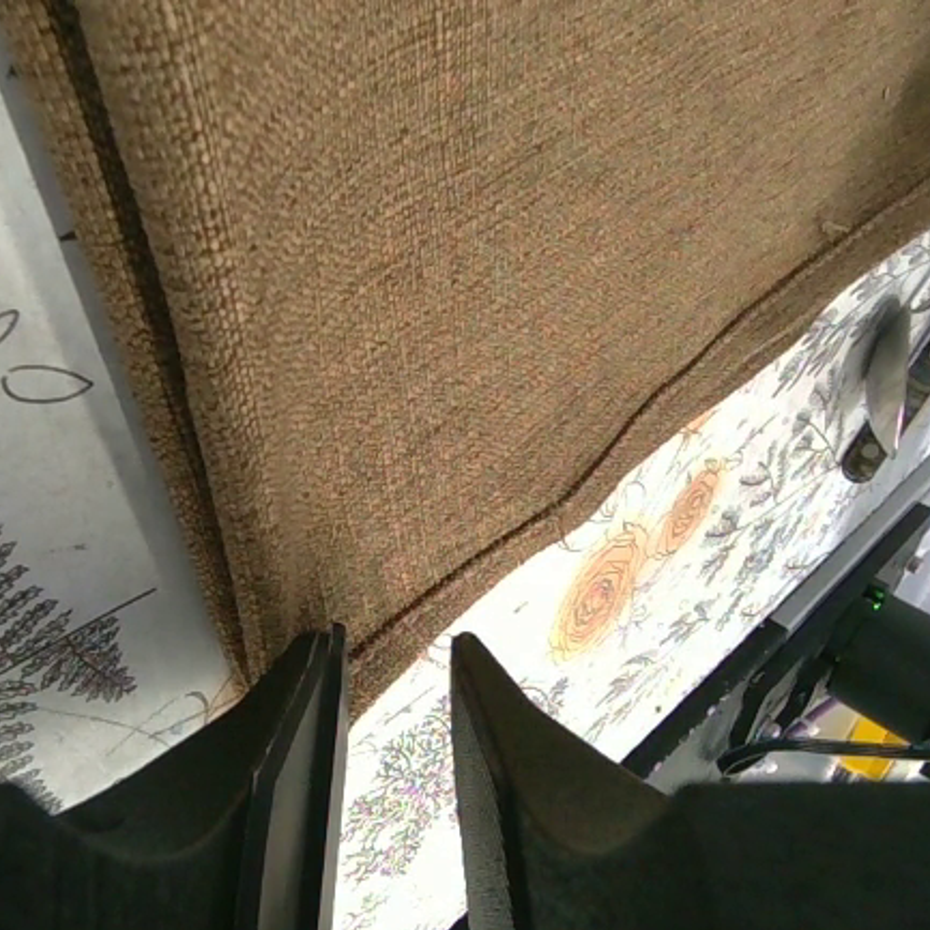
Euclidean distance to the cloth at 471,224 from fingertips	65 mm
